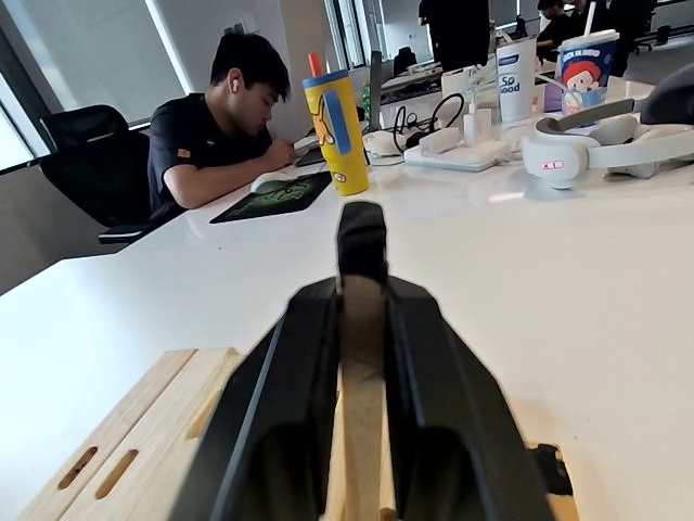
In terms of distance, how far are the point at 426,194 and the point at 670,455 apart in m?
0.449

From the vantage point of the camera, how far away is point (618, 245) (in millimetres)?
308

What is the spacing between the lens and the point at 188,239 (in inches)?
26.07

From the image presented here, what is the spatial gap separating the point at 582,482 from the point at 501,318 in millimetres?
128

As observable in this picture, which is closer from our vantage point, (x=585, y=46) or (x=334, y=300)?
(x=334, y=300)

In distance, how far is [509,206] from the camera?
436 mm

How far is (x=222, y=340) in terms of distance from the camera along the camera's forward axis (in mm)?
334

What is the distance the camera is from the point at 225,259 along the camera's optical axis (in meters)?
0.521

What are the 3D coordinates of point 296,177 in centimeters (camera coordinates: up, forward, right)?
(25.5, 85.8, -14.9)

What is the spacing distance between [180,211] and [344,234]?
115.8 cm

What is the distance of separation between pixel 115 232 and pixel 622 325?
4.553 ft

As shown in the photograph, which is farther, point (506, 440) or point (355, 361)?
point (355, 361)

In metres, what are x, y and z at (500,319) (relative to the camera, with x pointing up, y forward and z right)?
(-0.036, 0.265, 0.118)

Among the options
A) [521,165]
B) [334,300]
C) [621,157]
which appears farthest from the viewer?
[521,165]

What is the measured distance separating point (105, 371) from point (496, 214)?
0.483 m

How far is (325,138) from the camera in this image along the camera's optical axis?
0.593 metres

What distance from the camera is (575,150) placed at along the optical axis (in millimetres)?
383

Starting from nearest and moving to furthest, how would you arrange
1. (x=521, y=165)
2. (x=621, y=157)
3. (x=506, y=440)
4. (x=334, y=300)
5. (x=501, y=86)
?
(x=506, y=440) < (x=334, y=300) < (x=621, y=157) < (x=521, y=165) < (x=501, y=86)

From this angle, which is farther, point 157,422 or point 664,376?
point 157,422

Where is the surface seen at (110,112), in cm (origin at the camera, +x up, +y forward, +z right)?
(69.3, 140.0, -103.8)

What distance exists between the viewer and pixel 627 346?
21.5 cm

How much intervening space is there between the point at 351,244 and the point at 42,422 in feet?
1.242

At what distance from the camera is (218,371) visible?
26.0 centimetres
